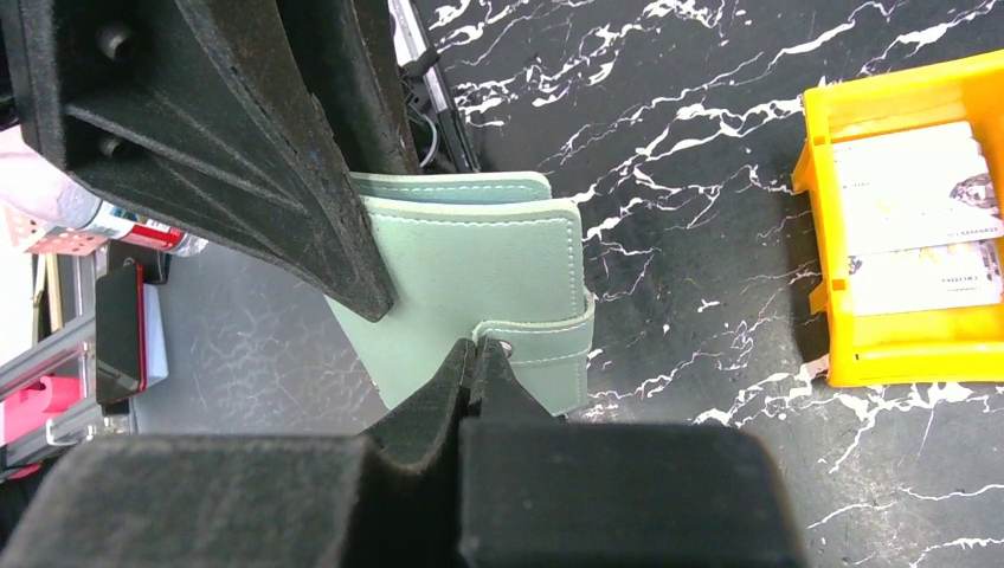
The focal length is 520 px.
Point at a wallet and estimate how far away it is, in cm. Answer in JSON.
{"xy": [478, 239], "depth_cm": 11.8}
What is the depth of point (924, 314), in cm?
32.9
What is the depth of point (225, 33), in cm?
8.2
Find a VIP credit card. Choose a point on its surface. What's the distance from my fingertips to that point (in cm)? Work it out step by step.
Where the fingertips would meet: pixel (475, 350), depth ≈ 14.9 cm
VIP credit card: pixel (943, 277), depth ≈ 32.6 cm
Ahead = object depth − fingertip depth = 32.6 − 14.9 = 17.7 cm
Right of the fingertips ≈ 29.0 cm
Down from the fingertips ≈ -2.5 cm
Distance = √(ahead² + right² + down²) = √(17.7² + 29.0² + (-2.5)²) = 34.1 cm
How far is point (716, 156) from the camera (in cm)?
40.3
